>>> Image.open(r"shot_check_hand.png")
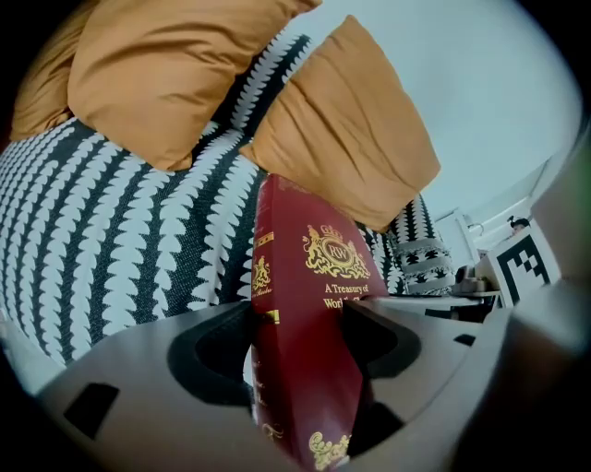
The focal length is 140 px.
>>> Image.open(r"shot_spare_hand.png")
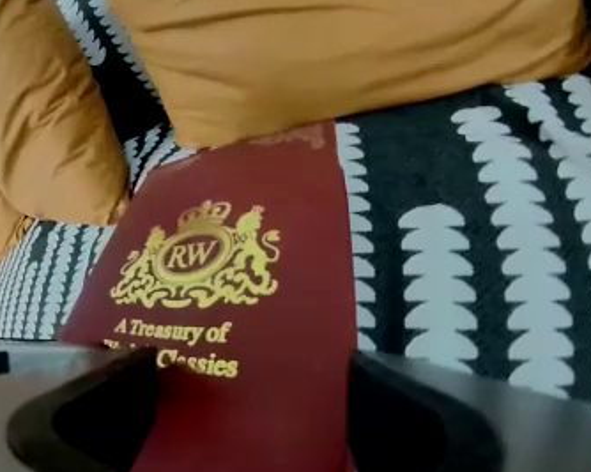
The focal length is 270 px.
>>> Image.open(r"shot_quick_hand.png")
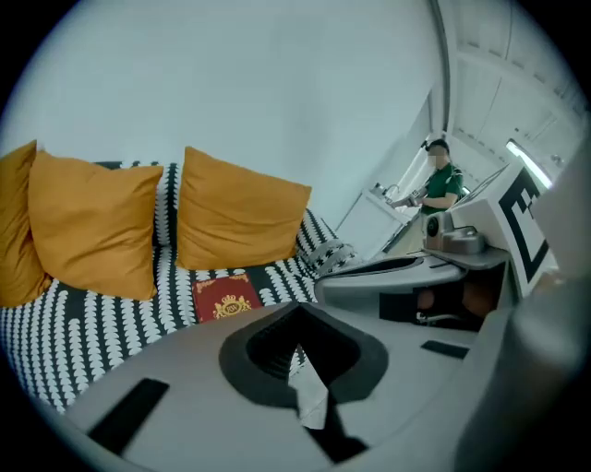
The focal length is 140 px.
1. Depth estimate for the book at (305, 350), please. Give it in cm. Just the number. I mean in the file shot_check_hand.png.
6.6
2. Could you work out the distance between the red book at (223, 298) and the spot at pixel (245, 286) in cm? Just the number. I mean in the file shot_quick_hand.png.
7.4
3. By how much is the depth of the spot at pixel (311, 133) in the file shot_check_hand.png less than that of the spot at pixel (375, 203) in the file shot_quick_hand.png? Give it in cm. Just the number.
95.8
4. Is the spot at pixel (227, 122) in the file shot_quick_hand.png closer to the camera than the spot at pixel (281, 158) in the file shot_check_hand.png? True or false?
False
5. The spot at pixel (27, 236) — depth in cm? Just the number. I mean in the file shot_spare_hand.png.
44.7
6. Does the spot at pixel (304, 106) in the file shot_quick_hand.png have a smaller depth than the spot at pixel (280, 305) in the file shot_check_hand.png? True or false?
False
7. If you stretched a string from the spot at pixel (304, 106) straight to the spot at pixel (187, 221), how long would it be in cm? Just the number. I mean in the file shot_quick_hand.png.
62.1
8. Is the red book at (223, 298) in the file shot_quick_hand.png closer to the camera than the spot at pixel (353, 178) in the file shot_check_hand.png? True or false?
False
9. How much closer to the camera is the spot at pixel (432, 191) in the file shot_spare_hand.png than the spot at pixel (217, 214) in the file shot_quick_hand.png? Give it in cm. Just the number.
19.1
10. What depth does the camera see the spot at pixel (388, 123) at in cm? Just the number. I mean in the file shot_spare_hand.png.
22.5
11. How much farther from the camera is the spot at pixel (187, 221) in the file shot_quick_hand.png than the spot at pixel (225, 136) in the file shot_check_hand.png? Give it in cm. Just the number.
8.4
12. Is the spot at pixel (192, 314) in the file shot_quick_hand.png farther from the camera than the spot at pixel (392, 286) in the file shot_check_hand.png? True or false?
False
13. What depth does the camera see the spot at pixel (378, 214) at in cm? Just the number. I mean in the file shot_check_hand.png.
36.7
